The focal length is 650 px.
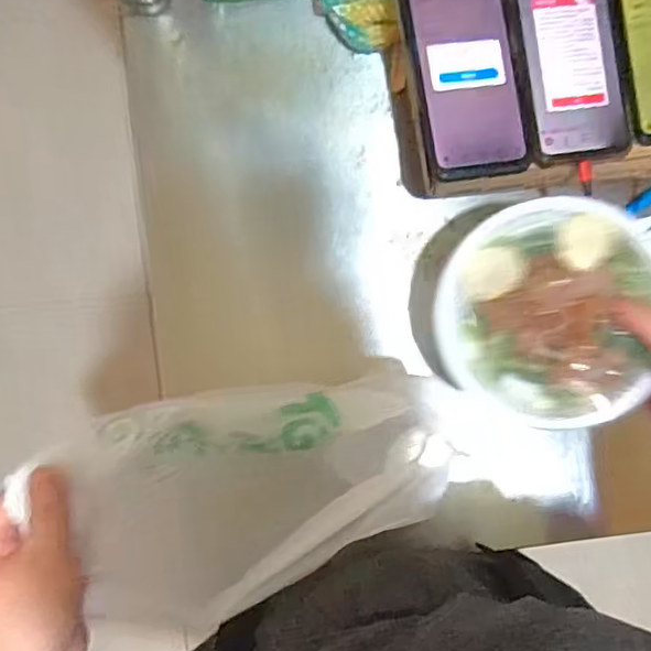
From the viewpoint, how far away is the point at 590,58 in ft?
1.646

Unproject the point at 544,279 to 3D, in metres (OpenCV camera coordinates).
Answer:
(0.158, -0.031, 0.451)

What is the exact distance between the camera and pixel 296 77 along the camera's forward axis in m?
0.619

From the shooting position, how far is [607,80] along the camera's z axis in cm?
49.9

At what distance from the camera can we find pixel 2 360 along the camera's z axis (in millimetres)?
1449

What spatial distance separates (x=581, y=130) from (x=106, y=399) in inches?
37.18

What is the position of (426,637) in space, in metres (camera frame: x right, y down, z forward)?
(0.047, 0.144, 0.277)

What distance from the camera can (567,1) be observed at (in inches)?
19.97

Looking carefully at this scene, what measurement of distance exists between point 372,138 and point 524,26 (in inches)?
6.04

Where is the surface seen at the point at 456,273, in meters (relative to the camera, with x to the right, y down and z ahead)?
(0.099, -0.035, 0.474)

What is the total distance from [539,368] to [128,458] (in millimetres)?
282

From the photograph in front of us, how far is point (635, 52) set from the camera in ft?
1.654

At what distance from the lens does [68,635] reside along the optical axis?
0.392 metres

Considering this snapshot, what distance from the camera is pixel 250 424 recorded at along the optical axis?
447 mm

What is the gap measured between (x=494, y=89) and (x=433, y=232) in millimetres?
128

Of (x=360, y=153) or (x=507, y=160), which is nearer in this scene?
(x=507, y=160)

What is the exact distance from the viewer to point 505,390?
45.3cm

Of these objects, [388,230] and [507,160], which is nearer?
[507,160]

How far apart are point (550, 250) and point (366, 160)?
0.209m

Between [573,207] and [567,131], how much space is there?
2.70 inches
